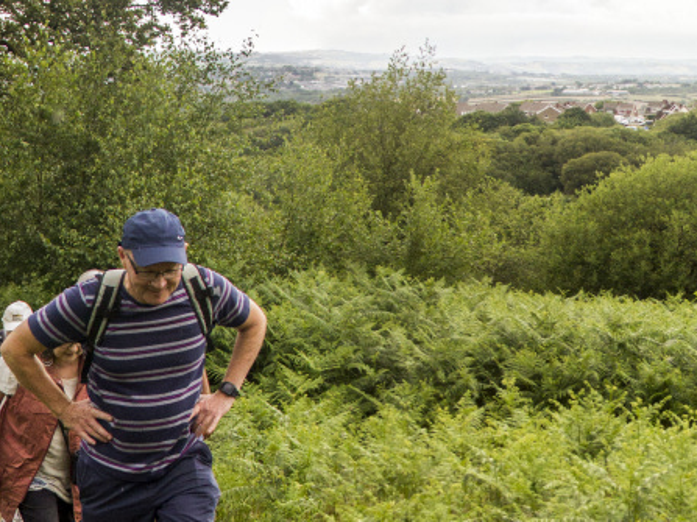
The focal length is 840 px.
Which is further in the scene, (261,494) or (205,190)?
(205,190)

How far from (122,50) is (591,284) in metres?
26.0

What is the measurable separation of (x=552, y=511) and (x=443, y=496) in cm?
93

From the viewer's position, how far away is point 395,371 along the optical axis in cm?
1235

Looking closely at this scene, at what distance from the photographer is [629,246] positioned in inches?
1544

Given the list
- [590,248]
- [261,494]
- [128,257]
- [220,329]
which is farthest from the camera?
[590,248]

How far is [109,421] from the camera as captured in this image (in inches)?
155

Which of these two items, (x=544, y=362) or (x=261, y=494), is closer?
(x=261, y=494)

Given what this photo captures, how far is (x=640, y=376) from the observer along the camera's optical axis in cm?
1066

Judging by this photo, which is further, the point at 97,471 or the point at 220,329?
the point at 220,329

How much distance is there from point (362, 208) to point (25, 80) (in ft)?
39.1

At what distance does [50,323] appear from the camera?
12.6 ft

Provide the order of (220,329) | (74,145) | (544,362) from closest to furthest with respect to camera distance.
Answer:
(544,362), (220,329), (74,145)

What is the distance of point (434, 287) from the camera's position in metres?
15.8

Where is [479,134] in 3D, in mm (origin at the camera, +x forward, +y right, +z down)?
(45378, 7195, -6931)

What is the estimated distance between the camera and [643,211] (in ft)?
132

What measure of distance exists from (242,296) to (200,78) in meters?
22.2

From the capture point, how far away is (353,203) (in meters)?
25.9

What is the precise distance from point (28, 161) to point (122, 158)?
1604 millimetres

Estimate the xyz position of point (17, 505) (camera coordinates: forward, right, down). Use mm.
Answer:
(4917, -1846, 1378)

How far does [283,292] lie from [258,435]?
23.8 ft

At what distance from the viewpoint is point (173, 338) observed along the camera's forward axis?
3.86 metres

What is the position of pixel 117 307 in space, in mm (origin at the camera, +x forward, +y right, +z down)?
(3800, -1007, 206)
